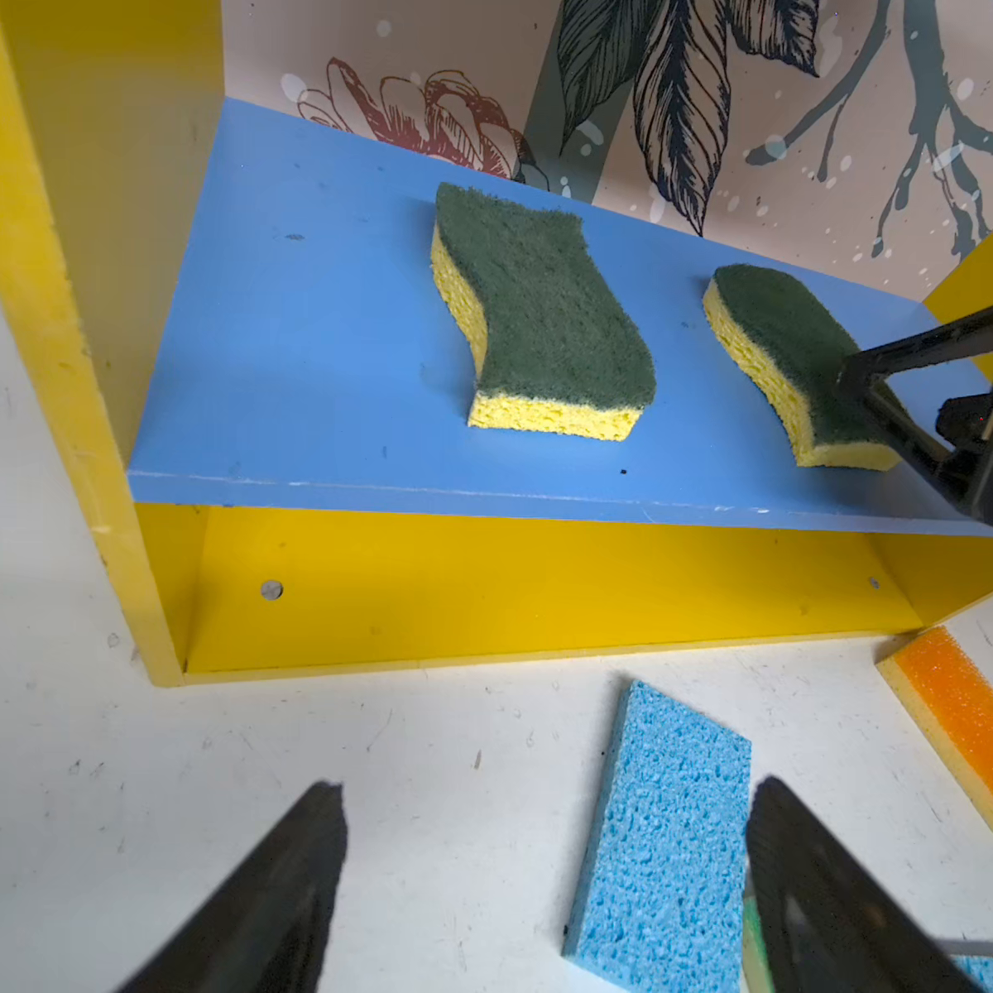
camera to the blue board at pixel (311, 390) distance pls
A rough figure will do. Don't use digits. -> seventeen centimetres
Does the blue board at pixel (311, 390) appear on the right-hand side relative to the gripper? Answer yes or no. -> no
how far do I still have to push forward to be even with the orange sponge at pixel (990, 753)
A rough figure will do. Don't use digits. -> nineteen centimetres
fingertips to the blue sponge at pixel (659, 901) under 10 centimetres? Answer yes or no. -> no
need the TCP aimed at the blue board at pixel (311, 390), camera frame up or down? -> up
is the orange sponge at pixel (990, 753) more right than the gripper fingers
Answer yes or no. -> yes
